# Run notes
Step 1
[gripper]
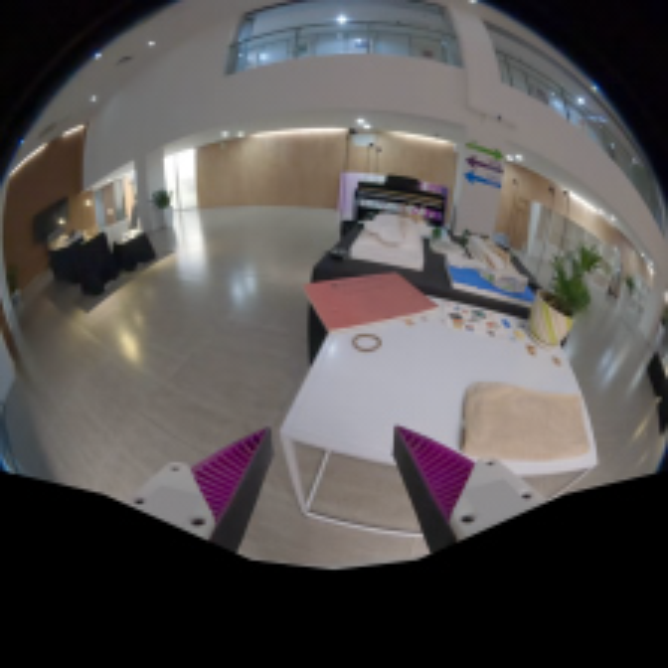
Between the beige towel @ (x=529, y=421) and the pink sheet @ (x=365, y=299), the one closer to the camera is the beige towel.
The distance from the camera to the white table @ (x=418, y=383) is 0.55 meters.
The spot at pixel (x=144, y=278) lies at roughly 2.73 meters from the camera.
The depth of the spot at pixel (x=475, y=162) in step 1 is 2.59 meters.
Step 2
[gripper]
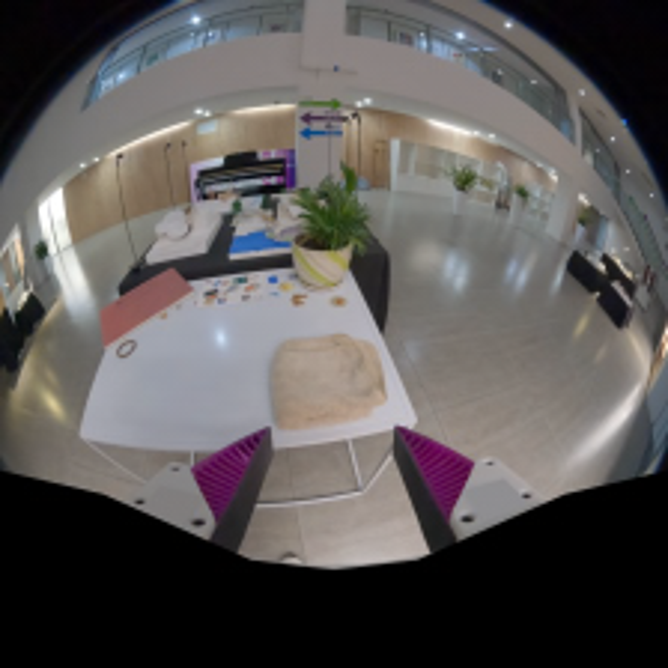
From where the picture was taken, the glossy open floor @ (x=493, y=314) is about 2.12 meters away.
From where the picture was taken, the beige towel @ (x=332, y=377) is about 0.52 meters away.
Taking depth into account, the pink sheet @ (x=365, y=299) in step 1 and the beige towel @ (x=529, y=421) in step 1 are 0.59 meters apart.
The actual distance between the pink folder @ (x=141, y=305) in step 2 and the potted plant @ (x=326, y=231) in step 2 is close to 0.66 meters.
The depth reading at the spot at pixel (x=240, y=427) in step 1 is 1.30 meters.
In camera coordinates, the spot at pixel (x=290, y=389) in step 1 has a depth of 1.55 meters.
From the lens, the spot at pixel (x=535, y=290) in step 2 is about 2.55 meters away.
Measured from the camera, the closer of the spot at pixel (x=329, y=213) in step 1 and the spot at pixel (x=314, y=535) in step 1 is the spot at pixel (x=314, y=535) in step 1.
